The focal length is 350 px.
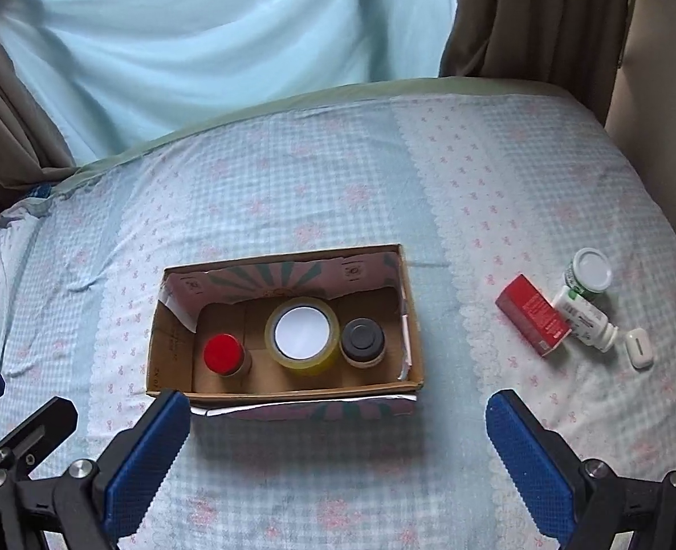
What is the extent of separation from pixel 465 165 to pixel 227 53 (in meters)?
0.722

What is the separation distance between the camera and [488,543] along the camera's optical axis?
290 millimetres

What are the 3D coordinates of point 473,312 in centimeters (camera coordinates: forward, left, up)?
(44.7, -18.4, -4.9)

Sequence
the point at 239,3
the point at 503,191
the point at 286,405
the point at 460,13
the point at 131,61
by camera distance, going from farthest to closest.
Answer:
the point at 131,61, the point at 239,3, the point at 460,13, the point at 503,191, the point at 286,405

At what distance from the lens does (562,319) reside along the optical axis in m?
0.382

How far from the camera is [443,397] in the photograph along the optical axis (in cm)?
40.0

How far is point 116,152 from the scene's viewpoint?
102.0cm

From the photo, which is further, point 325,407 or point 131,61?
point 131,61

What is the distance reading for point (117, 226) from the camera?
63.8 cm

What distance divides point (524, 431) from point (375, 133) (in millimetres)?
638

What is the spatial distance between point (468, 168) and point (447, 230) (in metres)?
0.147

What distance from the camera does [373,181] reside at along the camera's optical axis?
0.578 meters

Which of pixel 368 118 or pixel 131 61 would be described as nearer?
pixel 368 118

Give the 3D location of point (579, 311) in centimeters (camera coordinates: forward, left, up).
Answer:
(37.5, -31.4, -4.3)

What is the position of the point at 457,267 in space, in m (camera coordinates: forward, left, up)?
(0.479, -0.171, 0.011)

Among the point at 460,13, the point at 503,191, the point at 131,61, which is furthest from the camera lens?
the point at 131,61

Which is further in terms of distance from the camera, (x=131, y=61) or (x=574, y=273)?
(x=131, y=61)

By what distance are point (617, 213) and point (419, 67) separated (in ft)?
2.332

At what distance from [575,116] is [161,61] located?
108.7cm

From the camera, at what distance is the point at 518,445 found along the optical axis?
8.4cm

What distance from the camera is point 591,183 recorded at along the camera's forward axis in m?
0.510

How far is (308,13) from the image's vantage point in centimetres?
73.5

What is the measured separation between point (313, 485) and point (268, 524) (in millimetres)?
79
